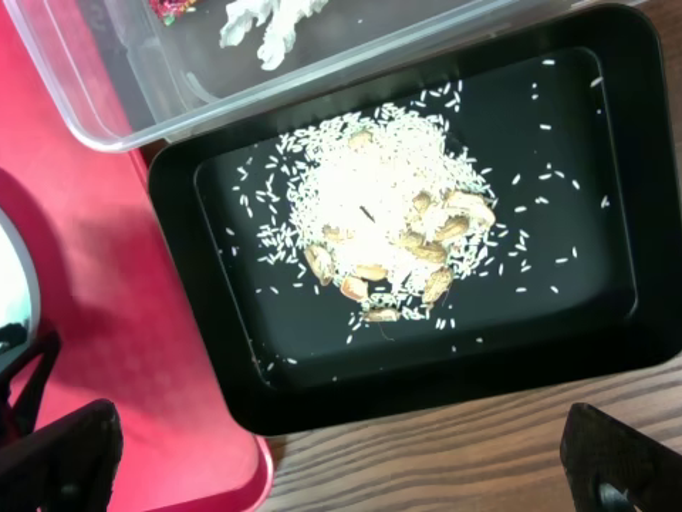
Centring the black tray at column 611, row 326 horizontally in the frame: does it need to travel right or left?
left
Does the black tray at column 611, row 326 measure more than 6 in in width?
yes
